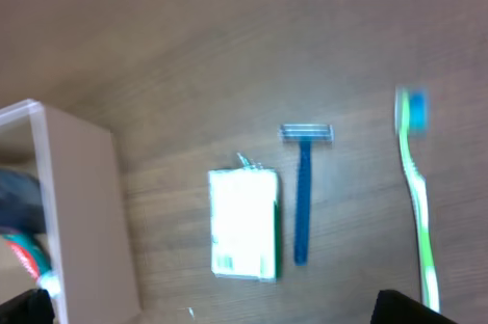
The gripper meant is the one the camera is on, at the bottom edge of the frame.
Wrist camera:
sideways + vertical offset from gripper axis to the toothbrush seen at <410, 99>
(1) 16.2 cm right, 2.3 cm down
(2) 16.2 cm left, 2.3 cm up
(3) 16.2 cm left, 2.3 cm down
(4) 16.2 cm right, 2.3 cm up

4

In gripper-forward terms, how far away is the toothbrush seen at <410, 99> from the tips?
(1) 20.3 cm
(2) 11.7 cm

1

